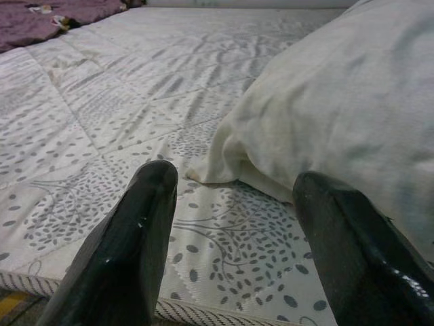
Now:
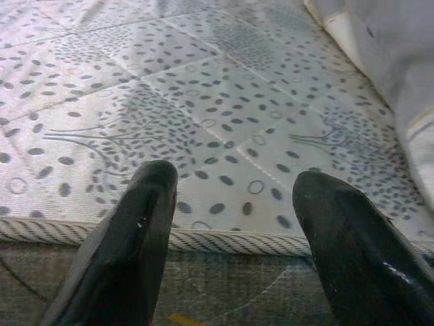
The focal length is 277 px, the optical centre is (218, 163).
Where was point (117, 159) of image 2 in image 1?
[229, 249]
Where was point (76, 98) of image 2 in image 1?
[192, 190]
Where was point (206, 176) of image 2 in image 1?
[304, 270]
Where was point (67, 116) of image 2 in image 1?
[187, 207]
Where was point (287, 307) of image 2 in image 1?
out of view
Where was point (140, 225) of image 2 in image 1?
on the gripper
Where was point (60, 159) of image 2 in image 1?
[187, 247]
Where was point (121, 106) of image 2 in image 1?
[227, 198]
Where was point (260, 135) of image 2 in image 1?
hidden
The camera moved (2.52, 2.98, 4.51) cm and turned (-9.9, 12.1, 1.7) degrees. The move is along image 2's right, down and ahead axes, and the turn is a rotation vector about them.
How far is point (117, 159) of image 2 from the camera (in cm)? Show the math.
Match in image 1: (229, 249)
Lens distortion: small
With the camera's turn undone = (229, 249) rotated by (9.9, -12.1, -1.7) degrees = (172, 200)
Parallax in x = 172 - 117 = 55 px
Pixels from centre = 172 - 218 = -46 px
Depth = (focal length * move right - pixels from centre * move ahead) / parallax = (277 * 2.52 - (-46) * 4.51) / 55 = (698.04 - (-207.46)) / 55 = 905.5 / 55 = 16.5 cm
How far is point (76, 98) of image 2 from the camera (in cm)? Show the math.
Match in image 1: (192, 190)
Lens distortion: small
With the camera's turn undone = (192, 190) rotated by (9.9, -12.1, -1.7) degrees = (131, 144)
Parallax in x = 131 - 76 = 55 px
Pixels from centre = 131 - 218 = -87 px
Depth = (focal length * move right - pixels from centre * move ahead) / parallax = (277 * 2.52 - (-87) * 4.51) / 55 = (698.04 - (-392.37)) / 55 = 1090.41 / 55 = 19.8 cm
